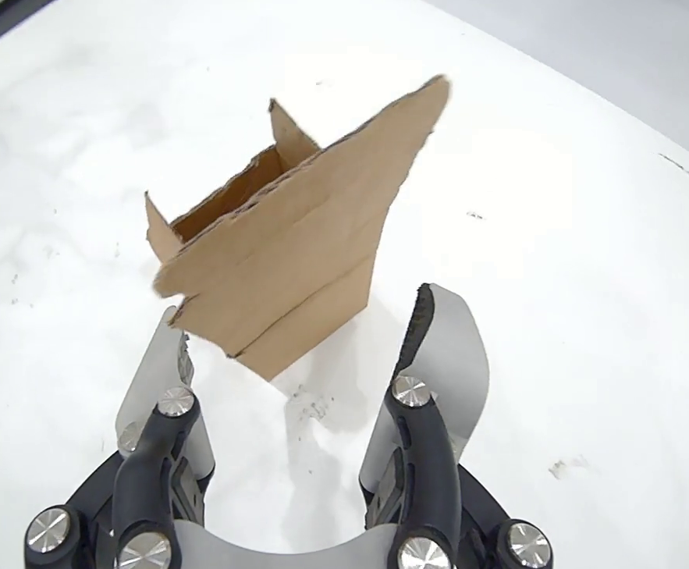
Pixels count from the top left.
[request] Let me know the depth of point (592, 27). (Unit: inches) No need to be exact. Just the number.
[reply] 49
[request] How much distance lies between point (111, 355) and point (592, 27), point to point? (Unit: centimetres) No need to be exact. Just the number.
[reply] 163
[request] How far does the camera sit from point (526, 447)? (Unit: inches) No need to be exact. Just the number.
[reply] 8
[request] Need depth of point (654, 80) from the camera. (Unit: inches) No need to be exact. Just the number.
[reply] 45
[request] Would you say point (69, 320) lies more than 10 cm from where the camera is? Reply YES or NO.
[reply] YES.
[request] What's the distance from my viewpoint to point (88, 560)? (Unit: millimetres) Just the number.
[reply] 64
